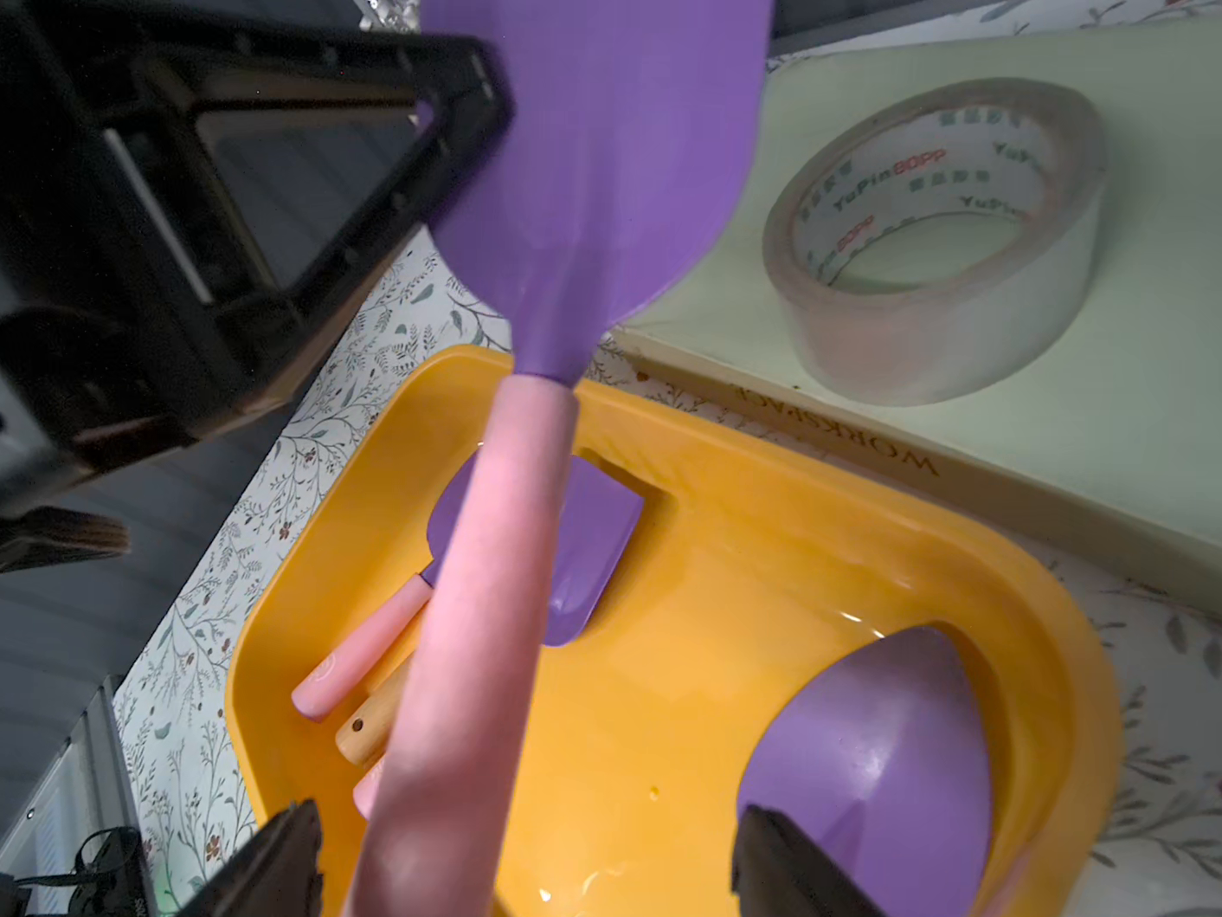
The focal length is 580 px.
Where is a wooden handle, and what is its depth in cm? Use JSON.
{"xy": [360, 738], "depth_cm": 31.9}
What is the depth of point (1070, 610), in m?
0.14
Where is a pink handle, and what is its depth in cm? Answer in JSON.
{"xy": [423, 881], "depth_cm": 8.9}
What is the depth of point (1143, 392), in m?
0.17
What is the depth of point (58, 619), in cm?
56.6
